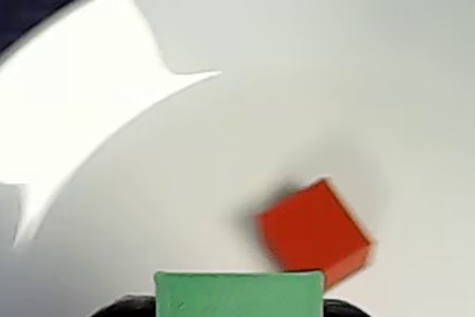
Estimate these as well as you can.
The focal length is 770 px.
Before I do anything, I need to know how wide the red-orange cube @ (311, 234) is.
About 2.4 cm
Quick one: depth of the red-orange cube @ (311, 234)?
About 20.2 cm
